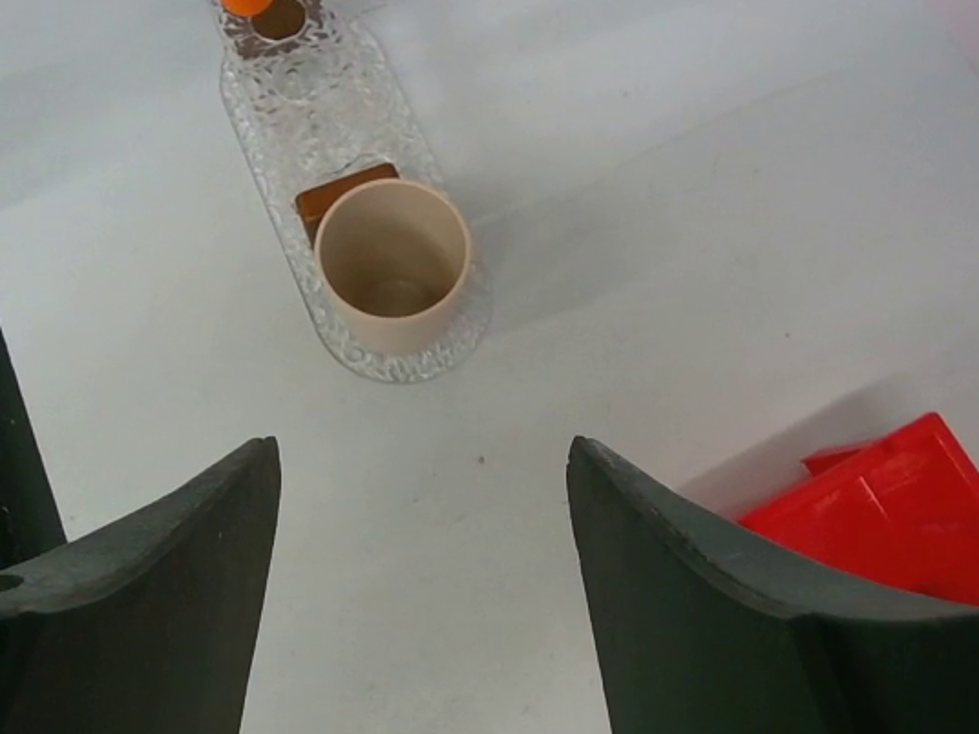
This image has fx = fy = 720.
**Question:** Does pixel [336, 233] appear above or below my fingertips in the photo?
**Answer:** above

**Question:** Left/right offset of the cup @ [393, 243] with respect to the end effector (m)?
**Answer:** 0.019 metres to the left

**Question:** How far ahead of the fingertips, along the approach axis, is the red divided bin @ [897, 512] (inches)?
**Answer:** approximately 4.7 inches

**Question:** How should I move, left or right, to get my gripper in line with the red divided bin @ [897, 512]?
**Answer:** right

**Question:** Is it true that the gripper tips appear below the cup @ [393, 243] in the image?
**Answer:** yes

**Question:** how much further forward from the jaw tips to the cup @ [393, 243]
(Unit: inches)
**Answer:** approximately 9.4 inches

